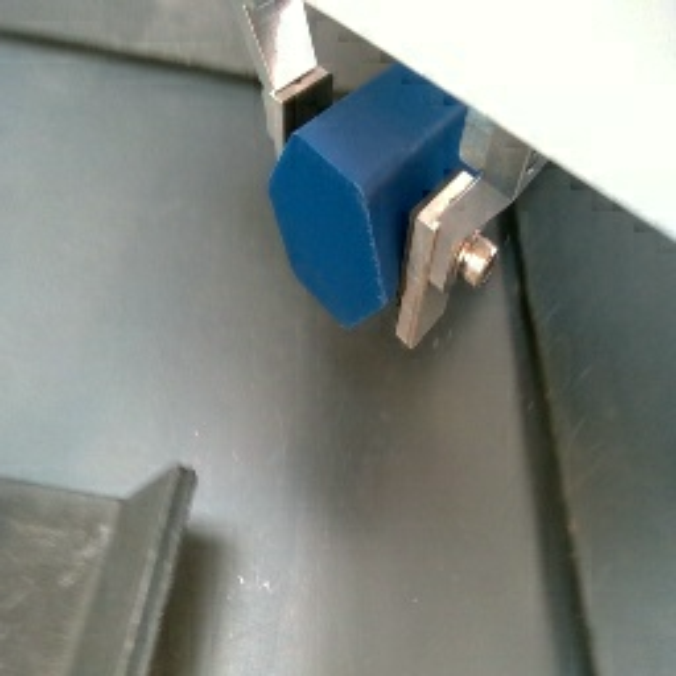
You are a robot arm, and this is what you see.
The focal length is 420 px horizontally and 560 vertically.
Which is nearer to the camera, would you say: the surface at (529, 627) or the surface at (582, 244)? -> the surface at (529, 627)
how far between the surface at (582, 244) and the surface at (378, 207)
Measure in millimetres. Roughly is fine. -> 115 millimeters
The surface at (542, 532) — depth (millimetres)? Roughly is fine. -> 147 millimeters
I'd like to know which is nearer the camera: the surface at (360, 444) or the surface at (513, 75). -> the surface at (513, 75)
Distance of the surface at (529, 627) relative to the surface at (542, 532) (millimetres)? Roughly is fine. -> 26 millimeters
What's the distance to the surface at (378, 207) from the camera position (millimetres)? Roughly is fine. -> 112 millimeters
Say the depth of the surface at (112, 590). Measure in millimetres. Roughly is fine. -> 110 millimeters
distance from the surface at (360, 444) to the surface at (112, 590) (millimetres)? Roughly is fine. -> 87 millimeters
